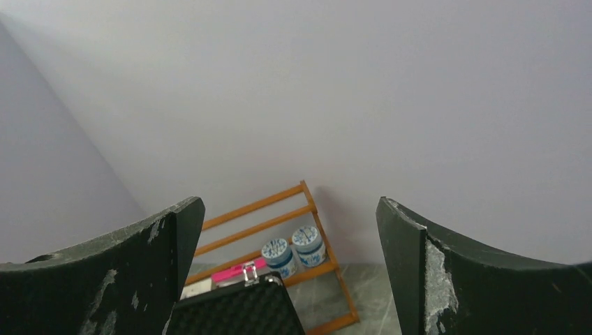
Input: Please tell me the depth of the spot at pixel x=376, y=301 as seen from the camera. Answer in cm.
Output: 72.6 centimeters
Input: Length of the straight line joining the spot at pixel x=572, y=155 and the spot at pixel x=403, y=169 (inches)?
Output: 11.4 inches
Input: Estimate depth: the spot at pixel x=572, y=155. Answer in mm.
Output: 535 millimeters
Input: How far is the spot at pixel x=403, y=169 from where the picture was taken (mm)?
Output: 647 millimeters
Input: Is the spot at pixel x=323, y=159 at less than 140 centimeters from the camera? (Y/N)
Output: Y
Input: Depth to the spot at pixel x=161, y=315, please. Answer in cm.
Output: 10.7 centimeters
